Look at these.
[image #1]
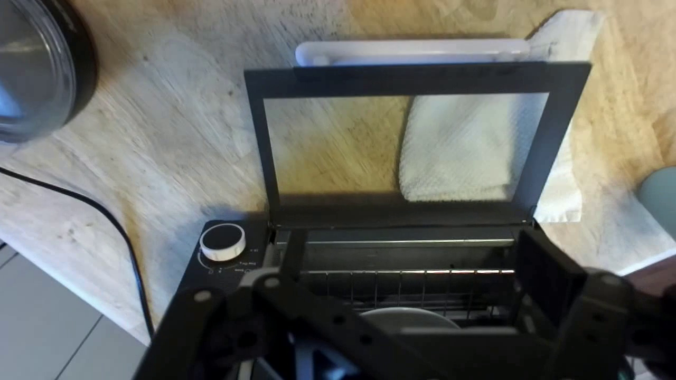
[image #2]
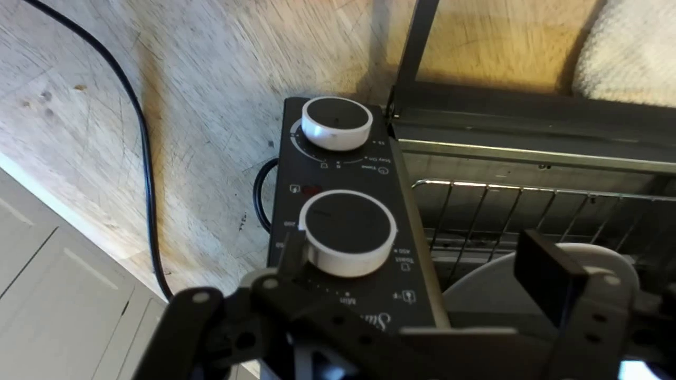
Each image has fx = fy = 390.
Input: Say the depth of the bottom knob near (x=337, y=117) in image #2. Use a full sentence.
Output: From the lens, the bottom knob near (x=337, y=117) in image #2 is about 21.9 cm away.
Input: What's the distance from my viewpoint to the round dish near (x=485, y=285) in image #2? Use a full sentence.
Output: The distance between the lens and the round dish near (x=485, y=285) in image #2 is 27.2 cm.
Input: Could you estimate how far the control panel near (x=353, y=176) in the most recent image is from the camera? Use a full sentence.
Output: Seen from the camera, the control panel near (x=353, y=176) in the most recent image lies at a depth of 21.2 cm.
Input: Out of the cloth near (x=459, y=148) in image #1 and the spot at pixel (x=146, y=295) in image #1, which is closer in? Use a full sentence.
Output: From the camera's viewpoint, the closer of the cloth near (x=459, y=148) in image #1 and the spot at pixel (x=146, y=295) in image #1 is the cloth near (x=459, y=148) in image #1.
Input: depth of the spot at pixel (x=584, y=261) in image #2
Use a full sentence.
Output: The spot at pixel (x=584, y=261) in image #2 is at a depth of 26.6 cm.
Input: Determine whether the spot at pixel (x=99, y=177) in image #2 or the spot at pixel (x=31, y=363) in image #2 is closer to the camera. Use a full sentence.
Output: When the spot at pixel (x=99, y=177) in image #2 and the spot at pixel (x=31, y=363) in image #2 are compared by distance to the camera, the closer is the spot at pixel (x=99, y=177) in image #2.
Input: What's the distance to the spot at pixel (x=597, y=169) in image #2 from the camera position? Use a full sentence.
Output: The distance from the camera to the spot at pixel (x=597, y=169) in image #2 is 30.4 cm.
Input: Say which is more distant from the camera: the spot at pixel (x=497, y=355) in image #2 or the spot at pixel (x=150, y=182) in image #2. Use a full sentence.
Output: Seen from the camera, of the spot at pixel (x=497, y=355) in image #2 and the spot at pixel (x=150, y=182) in image #2 the further one is the spot at pixel (x=150, y=182) in image #2.
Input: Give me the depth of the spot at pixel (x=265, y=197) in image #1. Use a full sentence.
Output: The estimated depth of the spot at pixel (x=265, y=197) in image #1 from the camera is 42.9 cm.
